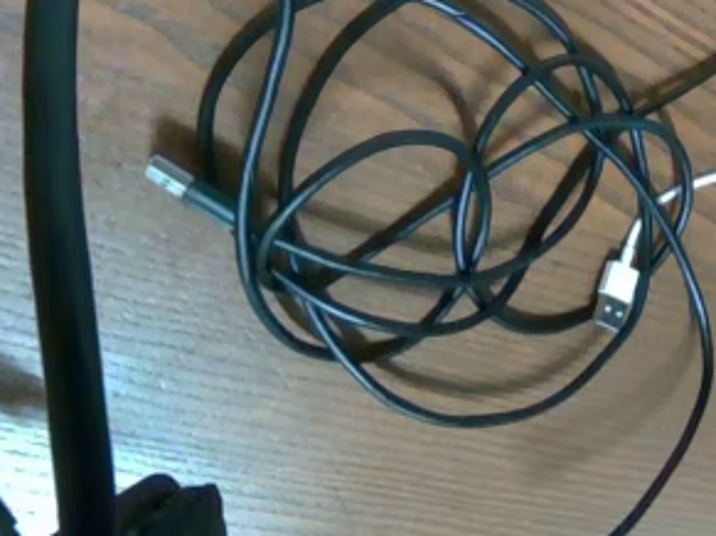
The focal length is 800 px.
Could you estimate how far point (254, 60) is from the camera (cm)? 25.9
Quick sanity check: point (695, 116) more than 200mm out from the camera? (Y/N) Y
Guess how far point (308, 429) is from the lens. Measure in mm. 293
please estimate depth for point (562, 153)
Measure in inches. 11.7
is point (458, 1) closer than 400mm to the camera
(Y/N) Y
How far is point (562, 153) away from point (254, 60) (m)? 0.117
